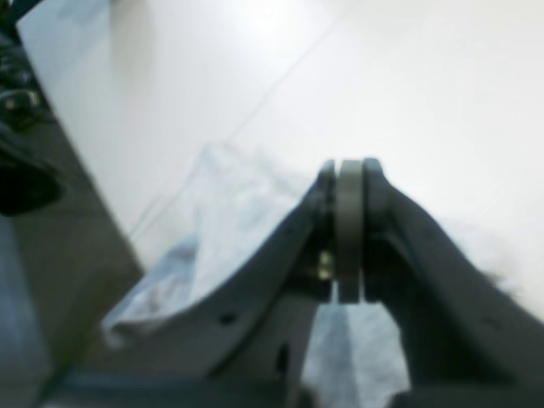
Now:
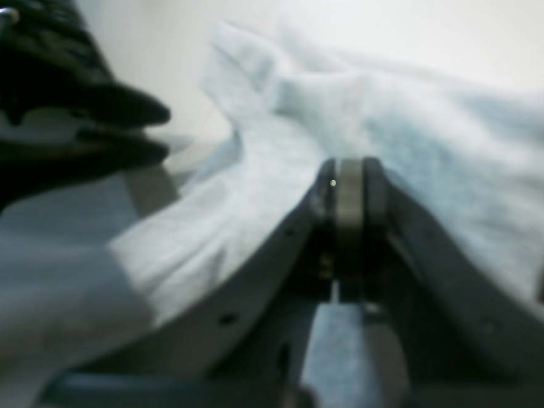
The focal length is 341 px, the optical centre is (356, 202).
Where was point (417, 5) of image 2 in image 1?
[347, 150]
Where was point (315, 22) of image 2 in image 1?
[272, 142]
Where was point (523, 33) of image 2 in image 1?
[410, 185]
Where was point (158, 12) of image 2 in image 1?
[121, 93]
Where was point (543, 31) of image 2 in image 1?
[421, 186]
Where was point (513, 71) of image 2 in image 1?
hidden
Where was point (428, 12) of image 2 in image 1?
[354, 156]
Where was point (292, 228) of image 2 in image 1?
on the gripper
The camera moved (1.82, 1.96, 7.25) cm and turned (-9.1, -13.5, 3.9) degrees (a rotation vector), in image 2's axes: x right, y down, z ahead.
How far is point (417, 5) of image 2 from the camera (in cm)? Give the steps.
Match in image 1: (347, 150)
Lens distortion: small
Without the rotation = (347, 150) rotated by (9.1, 13.5, -3.9) degrees = (424, 89)
Shift in y = 89 - 5 = 84 px
Pixels from centre = 89 - 202 = -113 px
Depth = (focal length * move down - pixels from centre * move ahead) / shift = (341 * 1.96 - (-113) * 7.25) / 84 = (668.36 - (-819.25)) / 84 = 1487.61 / 84 = 17.7 cm
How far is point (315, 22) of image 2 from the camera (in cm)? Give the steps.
Match in image 1: (272, 142)
Lens distortion: small
Without the rotation = (272, 142) rotated by (9.1, 13.5, -3.9) degrees = (347, 90)
Shift in y = 90 - 22 = 68 px
Pixels from centre = 90 - 202 = -112 px
Depth = (focal length * move down - pixels from centre * move ahead) / shift = (341 * 1.96 - (-112) * 7.25) / 68 = (668.36 - (-812)) / 68 = 1480.36 / 68 = 21.8 cm
